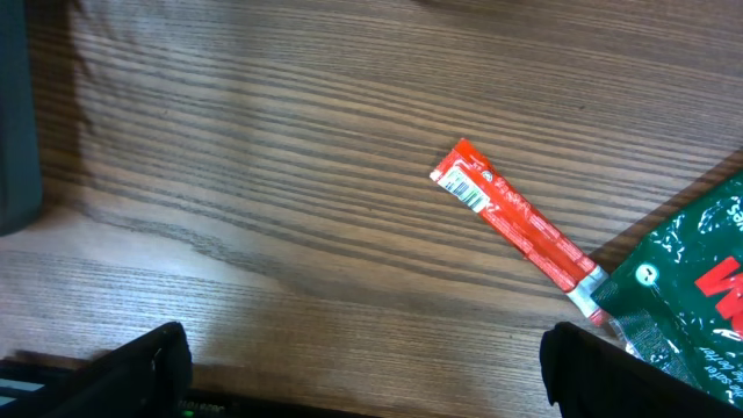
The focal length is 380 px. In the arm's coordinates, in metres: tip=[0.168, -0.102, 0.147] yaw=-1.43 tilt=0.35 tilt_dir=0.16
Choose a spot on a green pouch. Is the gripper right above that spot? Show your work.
Green pouch: at (669, 295)
Spot straight below the gripper: (372, 235)
Error right in the image ≈ 0.197 m
Error up in the image ≈ -0.035 m
Image right, in the arm's axes = (cos(yaw), sin(yaw)) = (cos(-1.43), sin(-1.43)) = (0.140, -0.990)
Image up, in the arm's axes = (-sin(yaw), cos(yaw)) = (0.990, 0.140)
Move = error right · image right + error up · image up = 0.197 · (0.140, -0.990) + (-0.035) · (0.990, 0.140) = (-0.007, -0.200) m
Target = tip + move = (0.168, -0.102) + (-0.007, -0.200) = (0.161, -0.302) m
Length of the move = √((-0.007)² + (-0.200)²) = 0.200 m
Lined up (within 0.02 m)? 0.200 ≥ 0.02, so no
